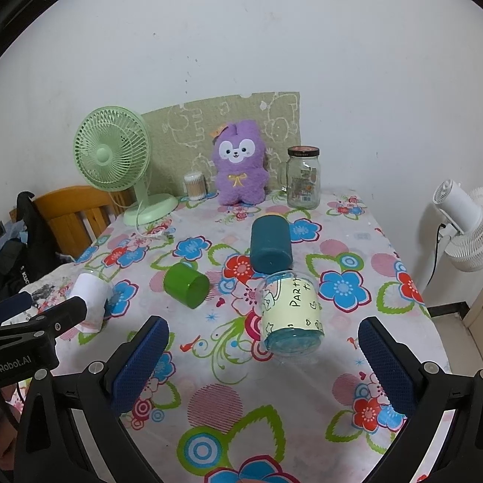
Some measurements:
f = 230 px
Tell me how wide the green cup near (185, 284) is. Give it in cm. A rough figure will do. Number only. 7
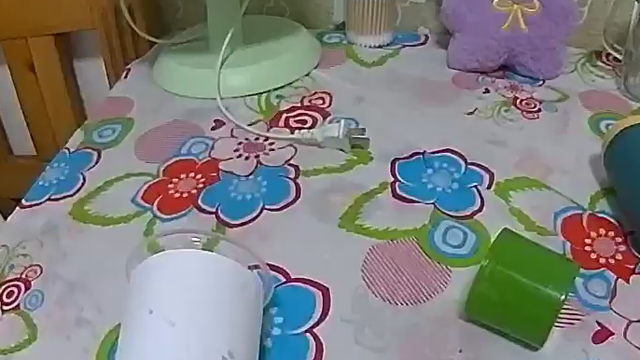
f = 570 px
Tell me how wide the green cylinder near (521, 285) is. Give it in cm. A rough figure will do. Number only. 5
